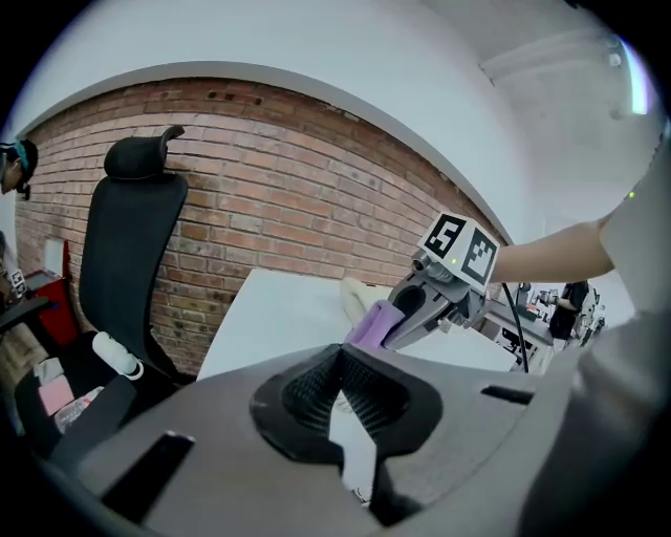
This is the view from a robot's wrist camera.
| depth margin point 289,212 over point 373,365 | 48 cm. |
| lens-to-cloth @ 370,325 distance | 19 cm. |
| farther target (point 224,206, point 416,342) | Point 224,206. |
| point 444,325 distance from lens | 44 cm. |
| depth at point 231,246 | 52 cm. |
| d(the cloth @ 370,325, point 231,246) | 56 cm. |
